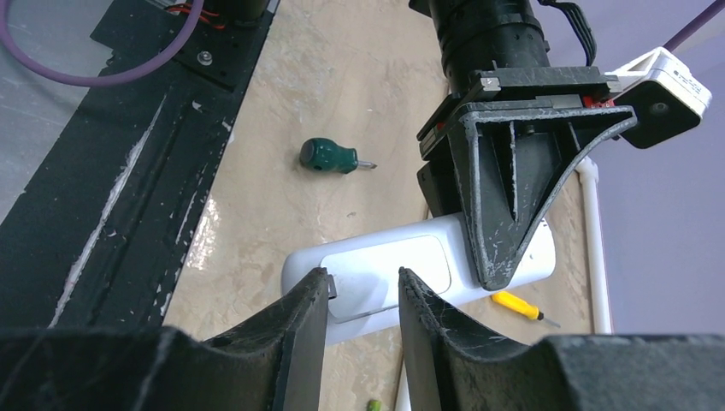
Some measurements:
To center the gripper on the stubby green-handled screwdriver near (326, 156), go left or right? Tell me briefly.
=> Left for the stubby green-handled screwdriver near (326, 156).
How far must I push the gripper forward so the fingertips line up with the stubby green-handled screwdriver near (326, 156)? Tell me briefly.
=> 0.206 m in the pointing direction.
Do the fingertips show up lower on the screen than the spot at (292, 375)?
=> No.
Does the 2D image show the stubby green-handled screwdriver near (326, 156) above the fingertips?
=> Yes.
